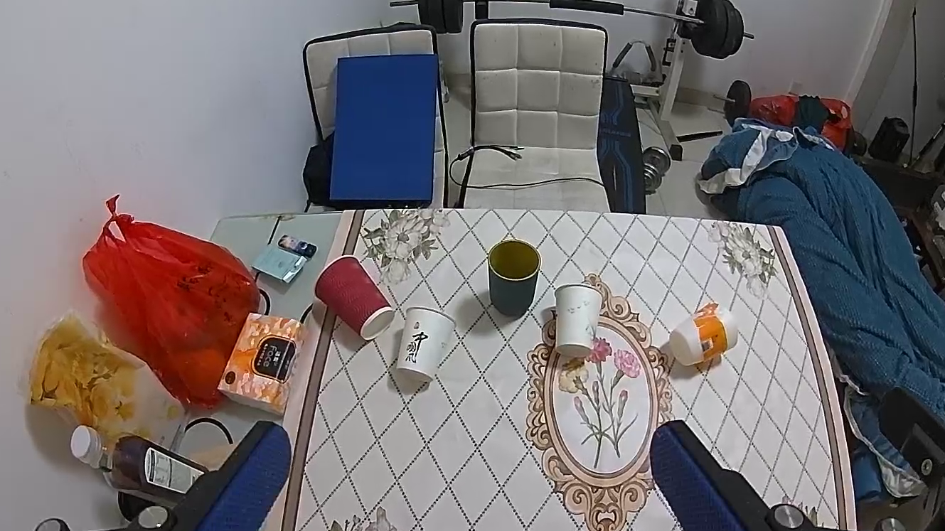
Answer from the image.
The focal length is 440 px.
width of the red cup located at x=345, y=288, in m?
It's about 0.071 m across.
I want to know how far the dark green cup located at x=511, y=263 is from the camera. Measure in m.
That's 0.626 m.
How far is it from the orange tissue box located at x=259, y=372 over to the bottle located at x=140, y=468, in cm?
Around 22.8 cm.
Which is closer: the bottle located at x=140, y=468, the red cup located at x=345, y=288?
The bottle is the nearer one.
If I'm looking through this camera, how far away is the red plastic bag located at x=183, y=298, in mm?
Estimated at 532 mm.
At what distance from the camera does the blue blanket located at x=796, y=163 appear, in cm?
Approximately 135.5 cm.
